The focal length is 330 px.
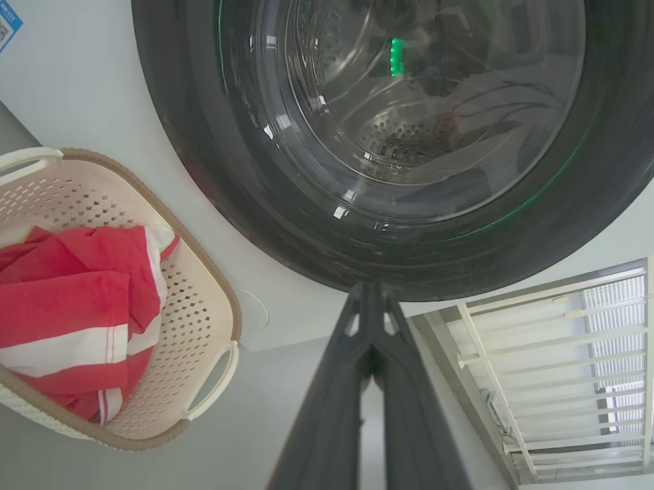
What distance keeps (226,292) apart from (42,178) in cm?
23.9

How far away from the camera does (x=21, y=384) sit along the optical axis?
11.49 inches

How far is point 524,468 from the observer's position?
2.245 meters

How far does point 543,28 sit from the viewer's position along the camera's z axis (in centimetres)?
27.5

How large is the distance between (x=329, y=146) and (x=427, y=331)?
4.623 feet

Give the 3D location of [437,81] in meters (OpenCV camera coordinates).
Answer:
(0.117, -0.174, 0.344)

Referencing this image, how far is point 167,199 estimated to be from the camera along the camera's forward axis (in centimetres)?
46.8

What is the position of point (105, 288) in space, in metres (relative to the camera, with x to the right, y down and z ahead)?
(-0.225, 0.046, 0.363)

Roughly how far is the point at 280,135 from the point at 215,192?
0.097 meters

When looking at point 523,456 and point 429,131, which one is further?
point 523,456

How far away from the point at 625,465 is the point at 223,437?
305.6 cm

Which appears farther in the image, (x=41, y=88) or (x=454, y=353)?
(x=454, y=353)

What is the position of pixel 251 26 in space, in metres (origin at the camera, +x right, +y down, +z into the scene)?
(-0.072, -0.210, 0.334)

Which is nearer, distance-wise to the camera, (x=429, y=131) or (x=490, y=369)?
(x=429, y=131)

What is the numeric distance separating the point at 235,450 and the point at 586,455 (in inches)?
110.03

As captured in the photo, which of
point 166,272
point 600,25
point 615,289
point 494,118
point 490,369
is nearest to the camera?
point 600,25

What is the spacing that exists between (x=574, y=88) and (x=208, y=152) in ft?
1.193

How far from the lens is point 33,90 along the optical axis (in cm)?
42.6

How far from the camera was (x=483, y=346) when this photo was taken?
1772 millimetres

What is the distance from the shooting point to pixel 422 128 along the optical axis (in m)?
0.373

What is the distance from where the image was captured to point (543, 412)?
1.995m

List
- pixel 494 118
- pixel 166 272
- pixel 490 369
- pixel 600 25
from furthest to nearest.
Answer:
pixel 490 369, pixel 166 272, pixel 494 118, pixel 600 25

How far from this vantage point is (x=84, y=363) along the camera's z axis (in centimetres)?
34.8
